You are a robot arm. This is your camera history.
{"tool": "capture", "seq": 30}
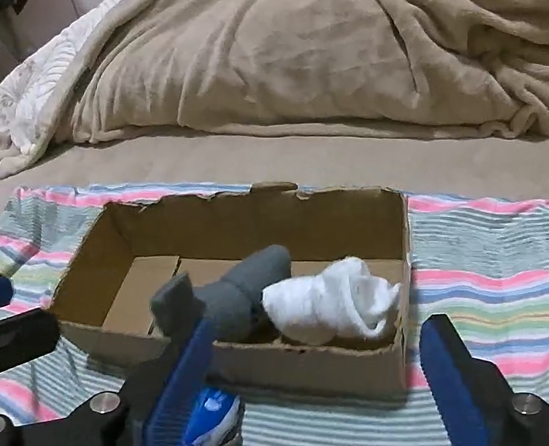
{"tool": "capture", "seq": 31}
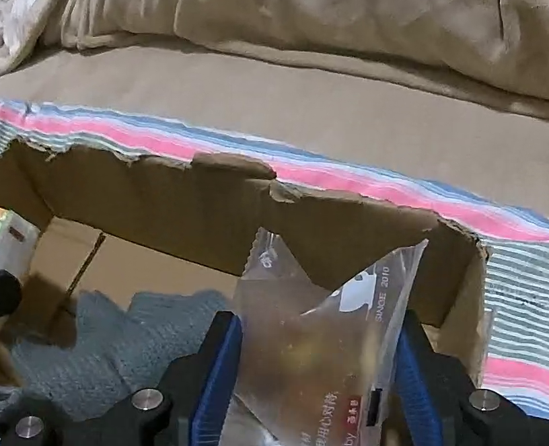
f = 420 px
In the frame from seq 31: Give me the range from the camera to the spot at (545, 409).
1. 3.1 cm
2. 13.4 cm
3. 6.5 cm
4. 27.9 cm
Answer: 2
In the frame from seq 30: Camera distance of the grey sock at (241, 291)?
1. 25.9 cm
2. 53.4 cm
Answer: 1
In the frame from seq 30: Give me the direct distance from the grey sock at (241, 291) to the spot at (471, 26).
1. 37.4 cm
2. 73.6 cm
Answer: 1
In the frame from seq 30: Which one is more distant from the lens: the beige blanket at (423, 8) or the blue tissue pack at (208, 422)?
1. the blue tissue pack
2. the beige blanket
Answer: 2
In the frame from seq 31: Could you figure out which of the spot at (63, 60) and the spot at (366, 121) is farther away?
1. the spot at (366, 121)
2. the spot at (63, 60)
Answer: 2
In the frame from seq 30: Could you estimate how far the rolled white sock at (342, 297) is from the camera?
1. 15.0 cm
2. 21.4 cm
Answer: 2
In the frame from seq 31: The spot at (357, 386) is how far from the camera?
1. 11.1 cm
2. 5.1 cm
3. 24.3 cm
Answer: 1
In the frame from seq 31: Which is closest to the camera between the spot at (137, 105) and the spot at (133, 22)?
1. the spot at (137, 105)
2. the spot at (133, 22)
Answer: 1
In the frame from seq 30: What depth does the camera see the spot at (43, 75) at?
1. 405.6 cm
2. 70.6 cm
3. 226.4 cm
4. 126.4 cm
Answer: 2
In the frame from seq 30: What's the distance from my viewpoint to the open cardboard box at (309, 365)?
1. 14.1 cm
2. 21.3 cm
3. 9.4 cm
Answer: 2
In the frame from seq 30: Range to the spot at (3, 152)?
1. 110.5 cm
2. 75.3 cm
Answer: 2
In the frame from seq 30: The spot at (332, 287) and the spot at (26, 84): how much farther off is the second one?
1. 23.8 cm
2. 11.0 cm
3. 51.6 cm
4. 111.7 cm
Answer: 3
